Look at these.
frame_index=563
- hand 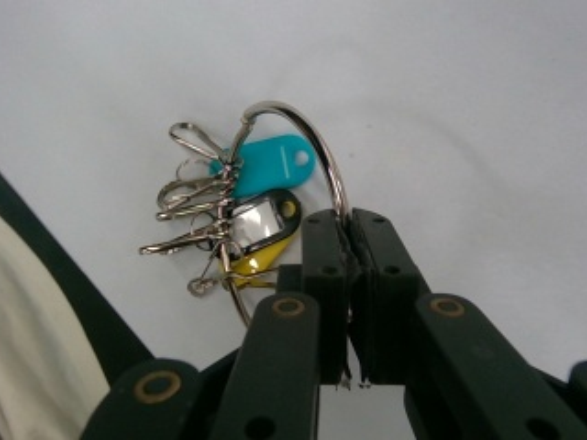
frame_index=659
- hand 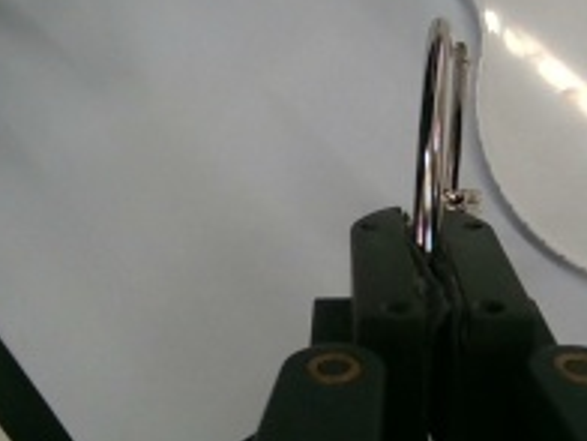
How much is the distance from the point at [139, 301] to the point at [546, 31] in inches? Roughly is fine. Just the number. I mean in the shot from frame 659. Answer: 9
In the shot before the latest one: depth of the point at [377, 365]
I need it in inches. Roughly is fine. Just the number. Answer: 3
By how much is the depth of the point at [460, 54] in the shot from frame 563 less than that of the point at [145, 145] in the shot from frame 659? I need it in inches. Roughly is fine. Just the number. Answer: 8
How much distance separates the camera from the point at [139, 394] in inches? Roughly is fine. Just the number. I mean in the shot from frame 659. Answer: 13
